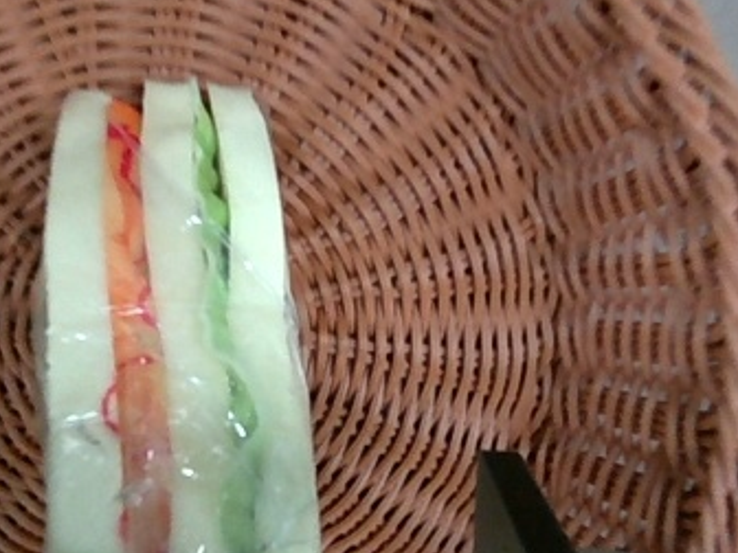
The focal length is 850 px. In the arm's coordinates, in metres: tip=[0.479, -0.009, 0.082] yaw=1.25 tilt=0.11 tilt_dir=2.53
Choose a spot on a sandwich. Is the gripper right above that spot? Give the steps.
Sandwich: pixel (170, 413)
Going straight down, the gripper lands at: (232, 466)
Offset right in the image ~ -0.011 m
Offset up in the image ~ 0.013 m
Image right, in the arm's axes = (cos(yaw), sin(yaw)) = (cos(1.25), sin(1.25)) = (0.315, 0.949)
Image up, in the arm's axes = (-sin(yaw), cos(yaw)) = (-0.949, 0.315)
Move = offset right * image right + offset up * image up = -0.011 * (0.315, 0.949) + 0.013 * (-0.949, 0.315) = (-0.016, -0.006) m
Goal = tip + move = (0.479, -0.009) + (-0.016, -0.006) = (0.463, -0.015) m
Distance to move = sqrt((-0.016)**2 + (-0.006)**2) = 0.017 m
Lined up (within 0.02 m)? 0.017 < 0.02, so yes
